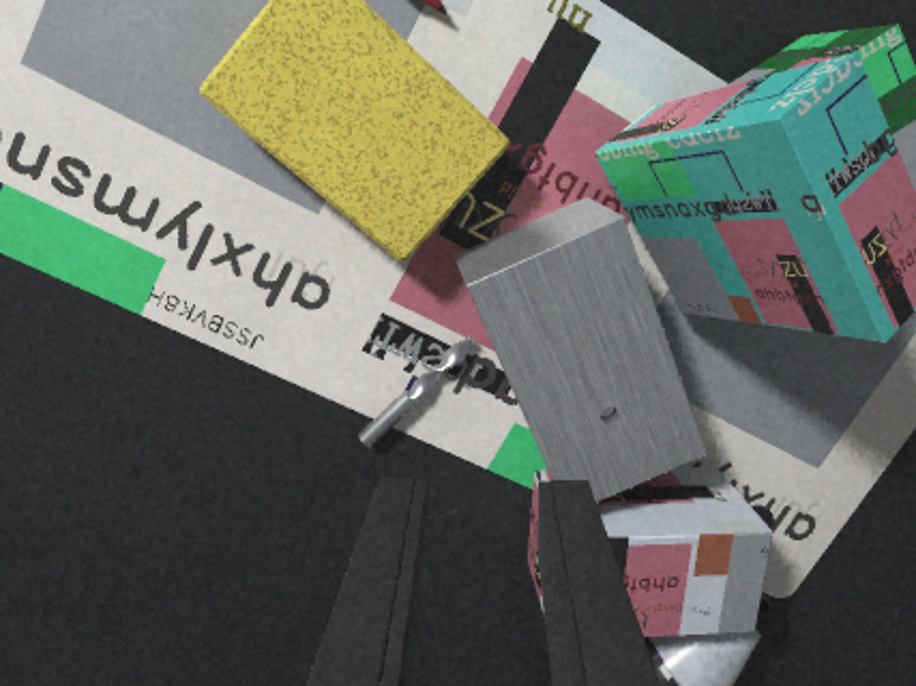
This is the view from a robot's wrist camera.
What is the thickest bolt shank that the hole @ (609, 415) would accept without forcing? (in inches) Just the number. 0.3
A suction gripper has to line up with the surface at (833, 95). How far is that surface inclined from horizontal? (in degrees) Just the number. 20
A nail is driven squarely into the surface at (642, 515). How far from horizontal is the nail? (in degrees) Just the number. 0
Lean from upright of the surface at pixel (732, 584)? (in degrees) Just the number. 90
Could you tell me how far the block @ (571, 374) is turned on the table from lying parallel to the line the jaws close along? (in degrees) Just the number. 67
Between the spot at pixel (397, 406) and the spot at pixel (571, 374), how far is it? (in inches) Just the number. 3.5
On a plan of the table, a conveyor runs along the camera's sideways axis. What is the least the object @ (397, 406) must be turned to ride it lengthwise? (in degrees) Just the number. 44
